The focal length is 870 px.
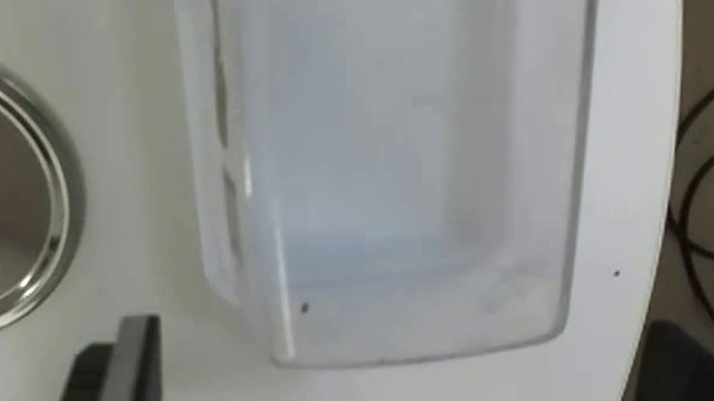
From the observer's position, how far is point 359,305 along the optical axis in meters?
0.28

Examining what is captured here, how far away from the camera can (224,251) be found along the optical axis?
284mm

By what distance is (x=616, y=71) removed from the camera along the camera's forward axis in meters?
0.29

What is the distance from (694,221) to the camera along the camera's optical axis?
1.09 metres

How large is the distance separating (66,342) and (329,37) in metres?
0.13

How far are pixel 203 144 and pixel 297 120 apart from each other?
30mm

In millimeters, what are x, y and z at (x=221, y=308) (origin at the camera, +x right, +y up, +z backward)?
(-46, -37, -293)

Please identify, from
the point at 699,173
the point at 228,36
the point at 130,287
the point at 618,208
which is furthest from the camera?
the point at 699,173

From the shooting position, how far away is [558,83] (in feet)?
0.94

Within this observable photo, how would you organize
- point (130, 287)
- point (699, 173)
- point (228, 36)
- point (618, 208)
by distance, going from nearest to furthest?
1. point (228, 36)
2. point (130, 287)
3. point (618, 208)
4. point (699, 173)

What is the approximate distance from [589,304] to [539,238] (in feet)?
0.11

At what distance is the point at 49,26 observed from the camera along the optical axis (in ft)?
0.82

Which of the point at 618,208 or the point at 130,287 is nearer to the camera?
the point at 130,287

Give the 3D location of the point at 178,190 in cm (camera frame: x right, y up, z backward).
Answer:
(-5.7, 0.3, -27.6)

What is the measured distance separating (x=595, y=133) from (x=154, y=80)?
14.1 cm

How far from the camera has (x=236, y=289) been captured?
0.955 ft

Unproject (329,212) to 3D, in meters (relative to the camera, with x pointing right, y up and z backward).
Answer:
(-0.009, -0.004, -0.285)

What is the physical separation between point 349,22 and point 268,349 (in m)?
0.12

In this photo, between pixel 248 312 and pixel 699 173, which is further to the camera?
pixel 699 173

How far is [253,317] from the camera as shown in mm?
296

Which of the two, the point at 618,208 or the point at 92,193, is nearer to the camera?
the point at 92,193

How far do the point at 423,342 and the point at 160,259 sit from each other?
98 millimetres

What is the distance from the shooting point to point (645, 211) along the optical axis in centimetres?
30.9
